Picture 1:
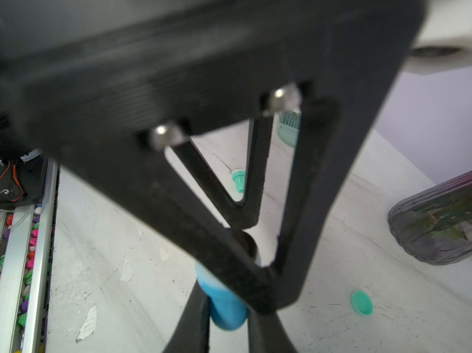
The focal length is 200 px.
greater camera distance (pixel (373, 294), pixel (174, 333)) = pixel (373, 294)
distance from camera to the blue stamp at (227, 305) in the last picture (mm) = 78
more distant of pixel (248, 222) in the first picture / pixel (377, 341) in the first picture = pixel (377, 341) in the first picture
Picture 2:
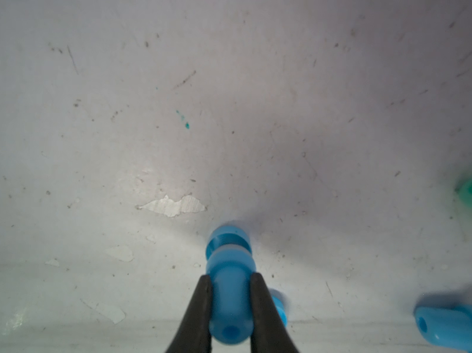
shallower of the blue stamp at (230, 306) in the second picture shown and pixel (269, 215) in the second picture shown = blue stamp at (230, 306) in the second picture shown
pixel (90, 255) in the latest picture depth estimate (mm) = 122
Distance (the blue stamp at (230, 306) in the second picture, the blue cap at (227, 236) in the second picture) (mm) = 39
